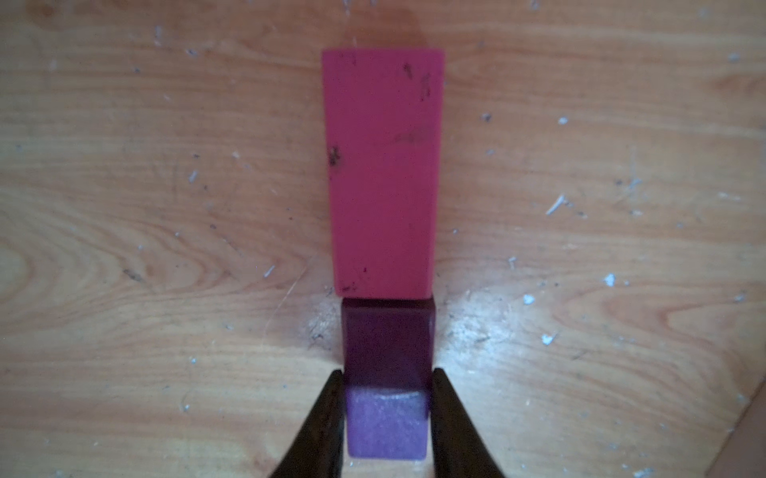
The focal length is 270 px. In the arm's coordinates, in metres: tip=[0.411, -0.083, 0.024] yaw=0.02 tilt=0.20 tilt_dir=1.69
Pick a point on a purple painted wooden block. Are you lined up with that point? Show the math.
Purple painted wooden block: pixel (387, 422)
Where the gripper would land: (387, 382)
Gap right in the picture ≈ 0.000 m
Gap up in the picture ≈ -0.008 m
Picture right, in the arm's axes = (cos(yaw), sin(yaw)) = (cos(0.02), sin(0.02)) = (1.000, 0.020)
Picture up, in the arm's axes = (-sin(yaw), cos(yaw)) = (-0.020, 1.000)
Move = gap right × picture right + gap up × picture up = 0.000 × (1.000, 0.020) + (-0.008) × (-0.020, 1.000) = (0.000, -0.008) m
Goal = tip + move = (0.411, -0.083) + (0.000, -0.008) = (0.411, -0.091) m
Distance to move = √(0.000² + (-0.008)²) = 0.008 m
Lined up (within 0.02 m)? 0.008 < 0.02, so yes
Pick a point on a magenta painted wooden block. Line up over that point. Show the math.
Magenta painted wooden block: pixel (383, 174)
Where the gripper would land: (387, 382)
Gap right in the picture ≈ -0.001 m
Gap up in the picture ≈ 0.069 m
Picture right, in the arm's axes = (cos(yaw), sin(yaw)) = (cos(0.02), sin(0.02)) = (1.000, 0.020)
Picture up, in the arm's axes = (-sin(yaw), cos(yaw)) = (-0.020, 1.000)
Move = gap right × picture right + gap up × picture up = -0.001 × (1.000, 0.020) + 0.069 × (-0.020, 1.000) = (-0.002, 0.069) m
Goal = tip + move = (0.411, -0.083) + (-0.002, 0.069) = (0.409, -0.014) m
Distance to move = √((-0.002)² + 0.069²) = 0.069 m
Lined up to begin with (within 0.02 m)? 0.069 ≥ 0.02, so no
